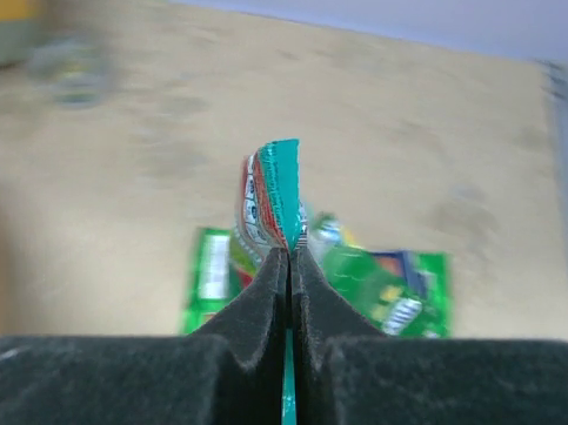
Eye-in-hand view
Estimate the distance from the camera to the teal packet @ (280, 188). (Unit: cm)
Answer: 14 centimeters.
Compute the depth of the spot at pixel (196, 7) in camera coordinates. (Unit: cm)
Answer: 70 centimeters.
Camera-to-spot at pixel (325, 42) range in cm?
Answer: 69 centimeters.
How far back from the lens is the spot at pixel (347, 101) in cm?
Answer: 65 centimeters.
